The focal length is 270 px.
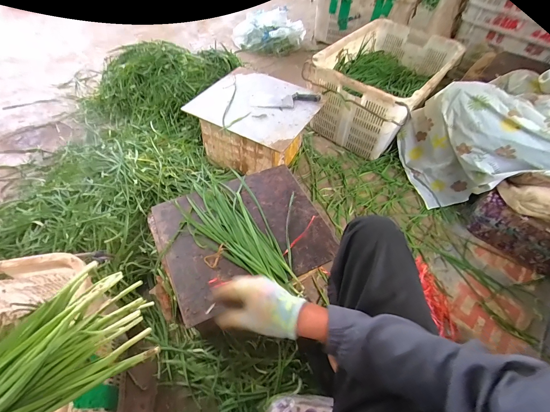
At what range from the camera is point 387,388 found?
14.97 inches

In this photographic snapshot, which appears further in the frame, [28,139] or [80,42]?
[80,42]

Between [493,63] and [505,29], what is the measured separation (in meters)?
0.24

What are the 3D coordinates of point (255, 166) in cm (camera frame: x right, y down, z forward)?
(-8.1, -16.4, 112.5)

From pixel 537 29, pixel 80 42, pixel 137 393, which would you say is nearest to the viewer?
pixel 137 393

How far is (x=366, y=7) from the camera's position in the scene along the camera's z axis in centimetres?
161.0

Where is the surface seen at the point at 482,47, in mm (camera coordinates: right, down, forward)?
(992, -760, 1293)

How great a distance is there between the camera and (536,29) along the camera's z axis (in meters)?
1.01

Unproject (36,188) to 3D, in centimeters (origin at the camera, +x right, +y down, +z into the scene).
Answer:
(-99.2, -7.1, 112.4)

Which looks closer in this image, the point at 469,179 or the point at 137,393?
the point at 137,393

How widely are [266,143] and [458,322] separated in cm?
90.8

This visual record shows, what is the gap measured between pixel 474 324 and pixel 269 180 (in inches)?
33.71

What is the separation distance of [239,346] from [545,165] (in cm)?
108.3

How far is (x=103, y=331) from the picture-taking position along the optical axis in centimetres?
33.9

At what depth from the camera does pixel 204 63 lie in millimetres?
1388

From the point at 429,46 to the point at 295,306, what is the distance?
1.39 meters

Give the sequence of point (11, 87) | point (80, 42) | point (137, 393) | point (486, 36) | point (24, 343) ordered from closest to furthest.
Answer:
point (24, 343)
point (137, 393)
point (486, 36)
point (11, 87)
point (80, 42)

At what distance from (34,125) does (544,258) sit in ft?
7.83

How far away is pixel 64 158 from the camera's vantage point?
124.9 cm

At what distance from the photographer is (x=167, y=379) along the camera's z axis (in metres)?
0.77

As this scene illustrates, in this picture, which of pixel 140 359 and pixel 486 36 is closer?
pixel 140 359

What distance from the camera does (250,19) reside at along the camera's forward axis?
176.5 cm

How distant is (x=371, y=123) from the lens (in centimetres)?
110.9
